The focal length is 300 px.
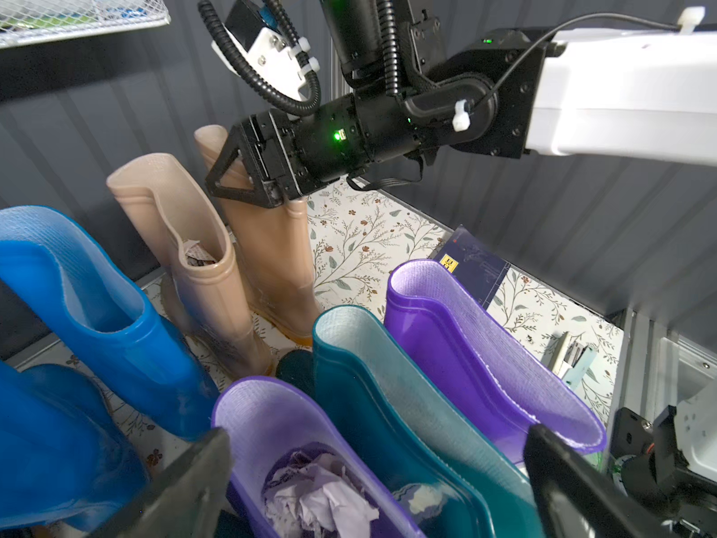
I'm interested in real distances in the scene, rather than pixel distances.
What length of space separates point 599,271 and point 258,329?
635 millimetres

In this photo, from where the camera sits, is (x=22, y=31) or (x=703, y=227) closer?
(x=22, y=31)

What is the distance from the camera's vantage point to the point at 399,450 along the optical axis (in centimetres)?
16.8

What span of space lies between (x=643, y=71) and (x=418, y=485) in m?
0.235

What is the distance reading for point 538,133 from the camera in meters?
0.172

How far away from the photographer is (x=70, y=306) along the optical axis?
0.199 metres

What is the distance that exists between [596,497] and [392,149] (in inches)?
8.49

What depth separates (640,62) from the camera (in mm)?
139

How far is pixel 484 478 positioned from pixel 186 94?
1.907 ft

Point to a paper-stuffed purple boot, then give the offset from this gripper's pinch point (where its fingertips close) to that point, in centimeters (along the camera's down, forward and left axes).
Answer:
(262,420), offset (4.2, 10.4, 6.7)

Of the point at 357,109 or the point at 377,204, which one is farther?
the point at 377,204

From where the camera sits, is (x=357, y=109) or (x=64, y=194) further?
(x=64, y=194)

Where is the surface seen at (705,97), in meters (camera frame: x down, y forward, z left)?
(-0.076, 0.134, -0.165)

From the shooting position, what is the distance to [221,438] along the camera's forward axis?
0.307 feet

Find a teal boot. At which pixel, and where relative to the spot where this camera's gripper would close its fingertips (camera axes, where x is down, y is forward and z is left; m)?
(388, 373), offset (0.009, 0.088, -0.013)

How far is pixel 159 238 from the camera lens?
30.9 cm

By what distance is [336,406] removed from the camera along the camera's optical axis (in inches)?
8.38

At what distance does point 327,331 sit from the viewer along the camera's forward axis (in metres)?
0.189

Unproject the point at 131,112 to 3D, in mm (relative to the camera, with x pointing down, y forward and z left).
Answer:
(-204, 436, 314)
